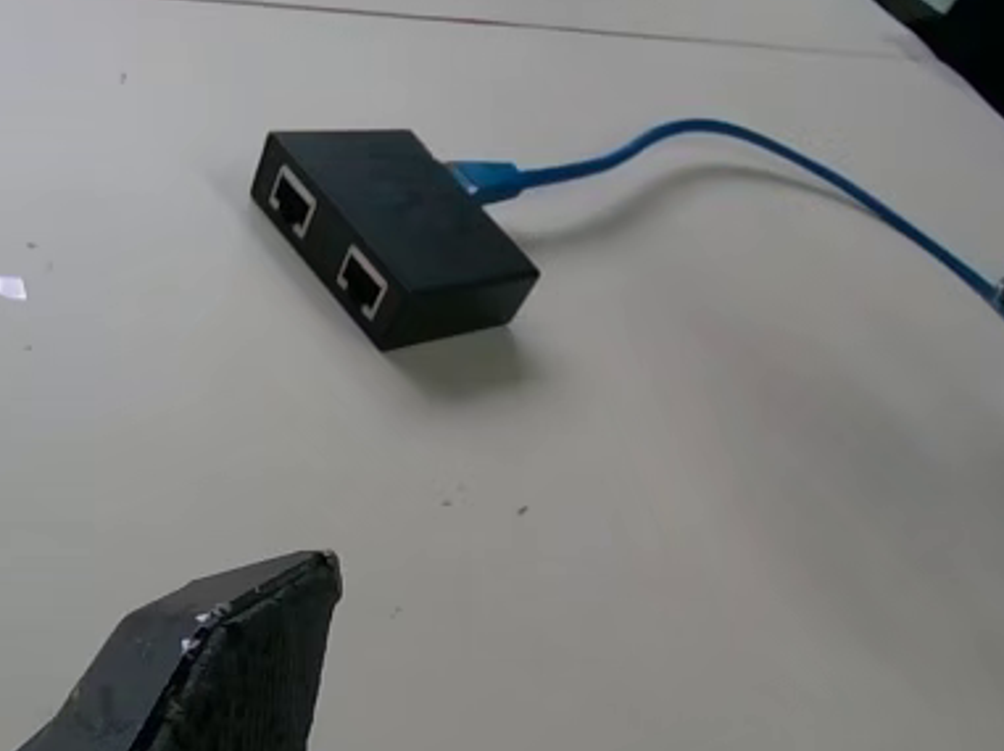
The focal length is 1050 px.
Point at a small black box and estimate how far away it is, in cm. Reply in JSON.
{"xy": [370, 209], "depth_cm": 23.8}
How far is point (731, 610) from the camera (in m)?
0.24
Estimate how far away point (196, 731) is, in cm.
7.0
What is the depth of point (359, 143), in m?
0.25
